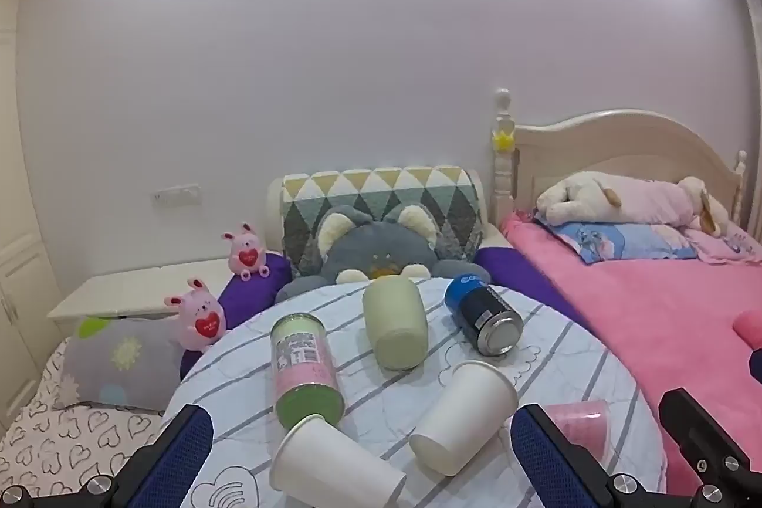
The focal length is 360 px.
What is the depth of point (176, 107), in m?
1.096
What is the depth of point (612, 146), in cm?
110.5
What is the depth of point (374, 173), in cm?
118.8
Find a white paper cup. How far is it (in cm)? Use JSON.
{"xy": [319, 466], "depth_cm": 23.4}
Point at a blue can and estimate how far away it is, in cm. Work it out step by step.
Position in the image: (486, 318)
Edge pixels: (464, 334), (500, 296)
Apparent size = √((500 − 464)² + (334 − 296)²) = 52 px
Physical size ≈ 6.2 cm
Depth = focal length × physical size ÷ apparent size = 360 × 6.2 ÷ 52 = 42.9 cm
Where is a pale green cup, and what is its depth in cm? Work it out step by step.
Position in the image: (395, 315)
Edge pixels: (366, 329), (426, 317)
Apparent size = √((426 − 366)² + (329 − 317)²) = 61 px
Physical size ≈ 7.0 cm
Depth = focal length × physical size ÷ apparent size = 360 × 7.0 ÷ 61 = 41.3 cm
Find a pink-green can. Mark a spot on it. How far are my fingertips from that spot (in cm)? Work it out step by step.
Where the fingertips would meet: at (358, 397), depth ≈ 13.1 cm
Pink-green can: at (303, 368), depth ≈ 32.5 cm
Ahead = object depth − fingertip depth = 32.5 − 13.1 = 19.4 cm
Right of the fingertips ≈ -5.1 cm
Down from the fingertips ≈ 2.5 cm
Straight-line distance = √(ahead² + right² + down²) = √(19.4² + (-5.1)² + 2.5²) = 20.2 cm
